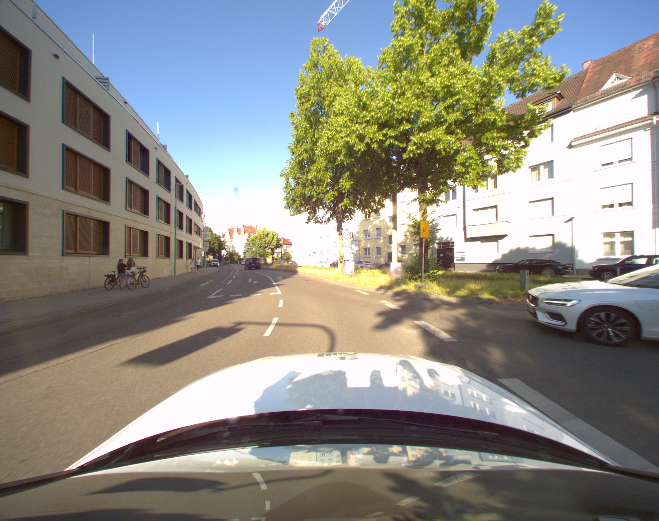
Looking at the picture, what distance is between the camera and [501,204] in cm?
2343

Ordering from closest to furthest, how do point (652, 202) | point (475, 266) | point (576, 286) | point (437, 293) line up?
1. point (576, 286)
2. point (437, 293)
3. point (652, 202)
4. point (475, 266)

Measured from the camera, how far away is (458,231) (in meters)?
27.7

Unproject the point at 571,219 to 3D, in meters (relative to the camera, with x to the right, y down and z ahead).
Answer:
(19.28, -3.17, 20.00)

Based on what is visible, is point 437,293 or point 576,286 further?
point 437,293

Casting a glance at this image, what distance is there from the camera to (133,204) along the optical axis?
1694 centimetres

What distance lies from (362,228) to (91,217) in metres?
34.0

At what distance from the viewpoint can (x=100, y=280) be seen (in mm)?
13485

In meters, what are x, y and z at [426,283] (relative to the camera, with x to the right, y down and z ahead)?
(4.20, 1.09, 11.20)

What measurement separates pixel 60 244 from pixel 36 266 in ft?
4.74

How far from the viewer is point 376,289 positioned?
37.4 ft

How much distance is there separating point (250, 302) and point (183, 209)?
24359 mm

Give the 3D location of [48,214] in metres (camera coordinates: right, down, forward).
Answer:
(-12.21, -1.88, 10.55)

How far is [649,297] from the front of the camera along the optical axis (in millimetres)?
3953

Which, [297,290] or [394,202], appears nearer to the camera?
[297,290]

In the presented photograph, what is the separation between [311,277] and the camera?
19339mm

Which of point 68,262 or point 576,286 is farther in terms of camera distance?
point 68,262

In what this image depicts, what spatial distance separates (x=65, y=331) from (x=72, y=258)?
351 inches

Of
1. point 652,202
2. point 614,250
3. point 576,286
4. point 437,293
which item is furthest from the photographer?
point 614,250

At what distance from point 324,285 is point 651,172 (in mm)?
23424

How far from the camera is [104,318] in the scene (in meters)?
6.89

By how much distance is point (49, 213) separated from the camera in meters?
10.6

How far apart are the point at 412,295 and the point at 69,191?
637 inches
